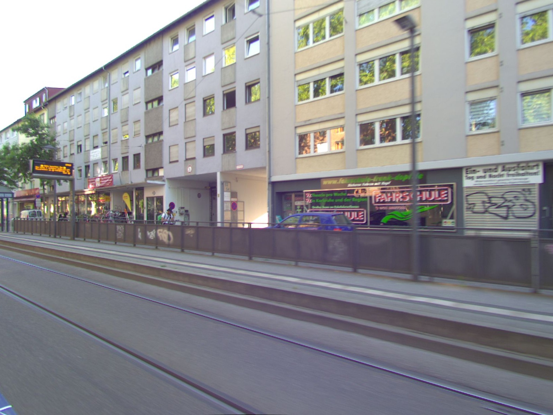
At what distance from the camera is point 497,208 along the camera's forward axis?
13551mm

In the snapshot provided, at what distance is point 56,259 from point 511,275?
444 inches

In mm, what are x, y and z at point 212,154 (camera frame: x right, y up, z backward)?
(-4670, 3777, -24760)

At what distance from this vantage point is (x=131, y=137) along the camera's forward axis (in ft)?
96.0

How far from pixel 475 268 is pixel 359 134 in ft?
38.2

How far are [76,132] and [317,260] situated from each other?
3814cm

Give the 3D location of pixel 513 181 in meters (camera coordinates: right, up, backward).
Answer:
(8.55, 0.94, -13.22)

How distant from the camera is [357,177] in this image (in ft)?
54.7

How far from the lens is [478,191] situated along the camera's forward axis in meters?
13.9

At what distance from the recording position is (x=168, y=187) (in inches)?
1044

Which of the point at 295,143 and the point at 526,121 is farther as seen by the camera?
the point at 295,143

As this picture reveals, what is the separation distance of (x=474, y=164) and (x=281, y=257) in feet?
31.4

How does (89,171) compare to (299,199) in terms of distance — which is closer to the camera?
(299,199)

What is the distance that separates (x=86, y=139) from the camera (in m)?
35.0

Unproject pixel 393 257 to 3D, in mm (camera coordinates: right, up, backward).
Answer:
(2195, -923, -6709)

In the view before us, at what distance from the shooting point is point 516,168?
43.0 ft

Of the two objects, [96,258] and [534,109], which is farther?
[534,109]

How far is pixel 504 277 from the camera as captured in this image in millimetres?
5646

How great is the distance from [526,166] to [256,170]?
13039 mm

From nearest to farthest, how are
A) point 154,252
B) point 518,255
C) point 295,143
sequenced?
1. point 518,255
2. point 154,252
3. point 295,143

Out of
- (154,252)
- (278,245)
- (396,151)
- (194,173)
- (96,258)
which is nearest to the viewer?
(278,245)

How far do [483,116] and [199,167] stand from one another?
16.5 meters

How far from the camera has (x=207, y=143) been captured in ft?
76.6
